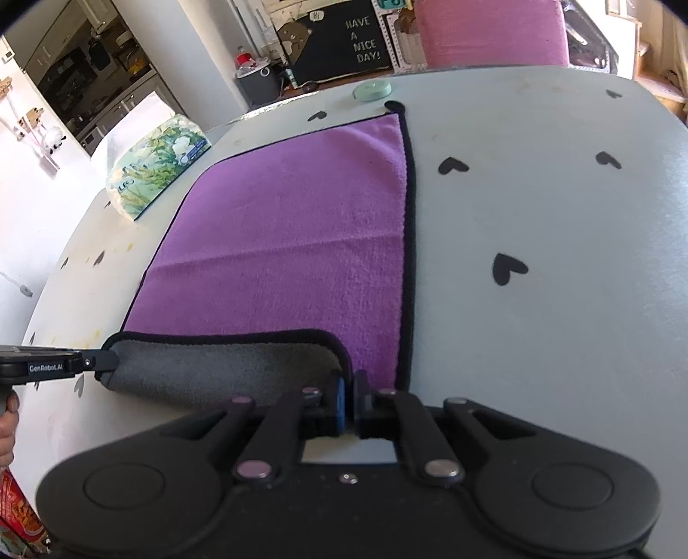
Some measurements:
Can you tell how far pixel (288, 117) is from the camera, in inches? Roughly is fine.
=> I'd say 16 in.
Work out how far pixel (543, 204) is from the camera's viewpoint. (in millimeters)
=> Estimated at 207 mm.
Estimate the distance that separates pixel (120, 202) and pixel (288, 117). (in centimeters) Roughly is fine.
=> approx 29 cm
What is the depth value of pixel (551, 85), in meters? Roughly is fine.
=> It's 0.29 m away.
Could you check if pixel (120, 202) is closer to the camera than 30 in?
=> yes
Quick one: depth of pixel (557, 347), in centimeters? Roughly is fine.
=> Maybe 16 cm.
